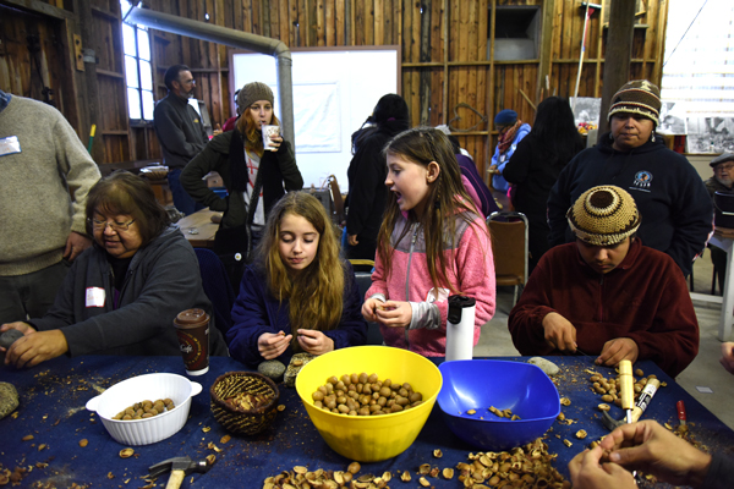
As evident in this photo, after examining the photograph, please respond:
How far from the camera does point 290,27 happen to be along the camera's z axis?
8.12m

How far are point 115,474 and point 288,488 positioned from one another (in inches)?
15.3

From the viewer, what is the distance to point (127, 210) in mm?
1697

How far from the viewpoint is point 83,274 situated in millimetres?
1783

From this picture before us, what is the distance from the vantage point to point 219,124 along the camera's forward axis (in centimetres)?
865

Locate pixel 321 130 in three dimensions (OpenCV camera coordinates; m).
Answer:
(-0.81, -2.02, 8.04)

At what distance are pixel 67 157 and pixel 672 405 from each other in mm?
2593

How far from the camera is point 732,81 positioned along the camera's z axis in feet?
23.8

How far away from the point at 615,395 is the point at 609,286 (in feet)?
1.68

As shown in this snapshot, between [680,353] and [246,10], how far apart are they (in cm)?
861

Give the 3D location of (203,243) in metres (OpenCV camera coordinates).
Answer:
(-1.09, 0.00, 3.04)

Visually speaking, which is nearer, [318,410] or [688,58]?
[318,410]

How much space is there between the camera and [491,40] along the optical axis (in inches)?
317

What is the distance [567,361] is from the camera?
146cm

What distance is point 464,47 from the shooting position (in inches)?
323

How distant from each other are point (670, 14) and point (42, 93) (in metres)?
9.69

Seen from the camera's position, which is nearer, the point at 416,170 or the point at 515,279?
the point at 416,170

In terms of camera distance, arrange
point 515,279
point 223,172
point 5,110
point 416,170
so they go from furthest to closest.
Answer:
point 515,279, point 223,172, point 5,110, point 416,170

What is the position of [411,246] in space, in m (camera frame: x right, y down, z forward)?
(0.17, 0.01, 1.71)

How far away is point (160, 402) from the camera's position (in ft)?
3.87

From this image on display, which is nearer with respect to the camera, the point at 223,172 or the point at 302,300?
the point at 302,300

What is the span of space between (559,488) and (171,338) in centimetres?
146

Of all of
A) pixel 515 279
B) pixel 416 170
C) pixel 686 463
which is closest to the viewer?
pixel 686 463
